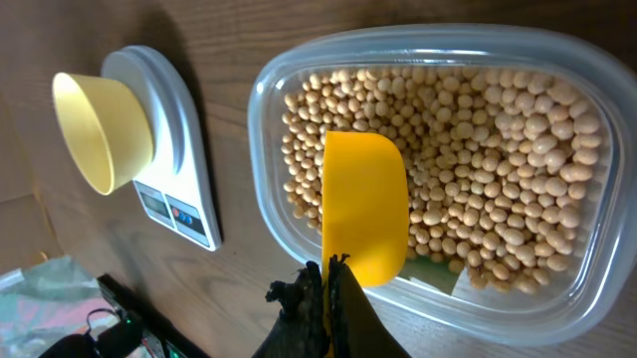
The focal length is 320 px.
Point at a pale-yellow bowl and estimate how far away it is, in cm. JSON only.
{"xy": [103, 120], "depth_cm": 27.1}
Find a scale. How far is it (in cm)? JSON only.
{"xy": [171, 183], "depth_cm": 35.8}
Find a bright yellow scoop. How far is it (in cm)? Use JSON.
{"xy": [365, 204], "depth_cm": 11.5}
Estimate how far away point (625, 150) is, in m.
0.09
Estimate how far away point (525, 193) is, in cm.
13.2
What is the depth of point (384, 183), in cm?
11.9
